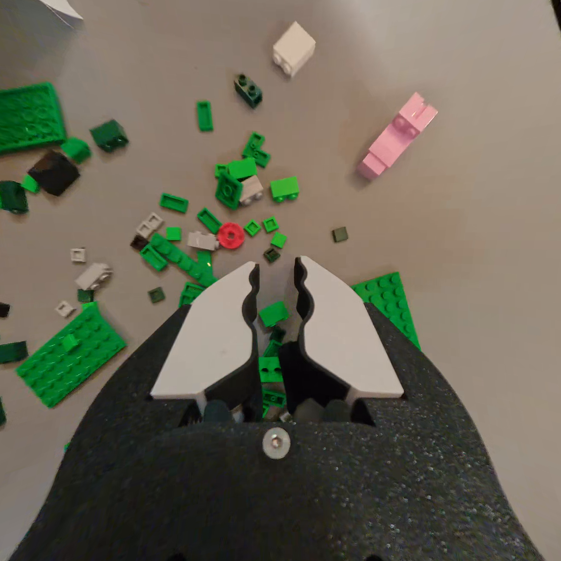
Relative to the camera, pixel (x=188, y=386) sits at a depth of 65 mm.
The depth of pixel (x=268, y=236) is 149 mm.
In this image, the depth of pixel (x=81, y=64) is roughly 141 mm.
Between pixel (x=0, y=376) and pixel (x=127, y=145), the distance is 168 mm.
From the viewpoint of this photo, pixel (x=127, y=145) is 145 mm away.
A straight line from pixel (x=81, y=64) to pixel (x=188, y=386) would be 199 mm long.
